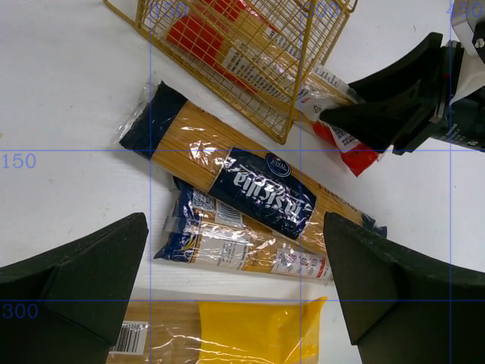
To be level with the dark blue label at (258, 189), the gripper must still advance 97 mm.
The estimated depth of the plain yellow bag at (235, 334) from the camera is 271 mm.
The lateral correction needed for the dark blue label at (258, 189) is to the right.
